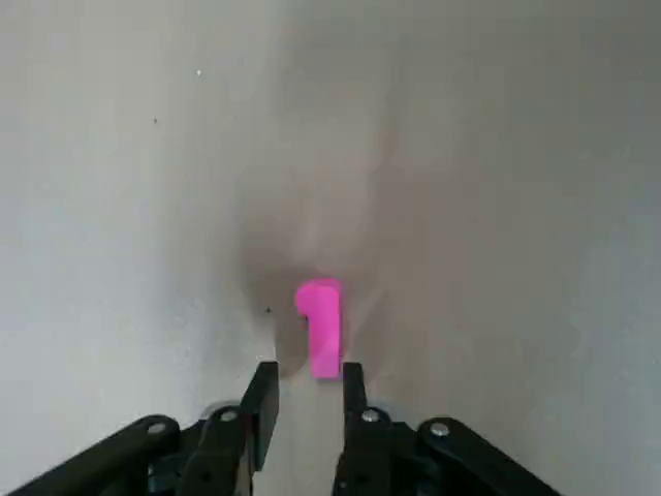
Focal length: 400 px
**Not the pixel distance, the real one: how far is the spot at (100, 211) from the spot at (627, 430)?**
About 23.6 centimetres.

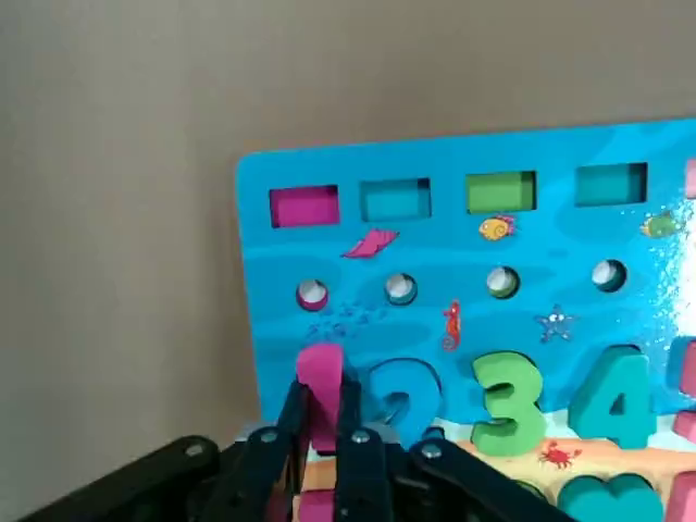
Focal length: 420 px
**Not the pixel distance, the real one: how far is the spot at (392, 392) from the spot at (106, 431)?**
About 12.6 centimetres.

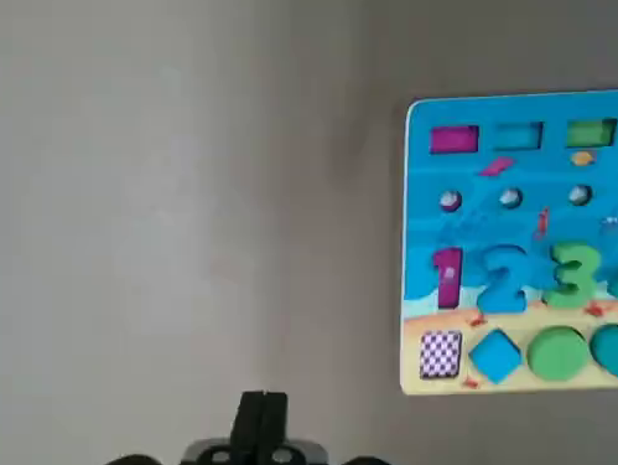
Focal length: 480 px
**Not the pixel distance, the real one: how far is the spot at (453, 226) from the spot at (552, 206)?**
About 5.5 centimetres.

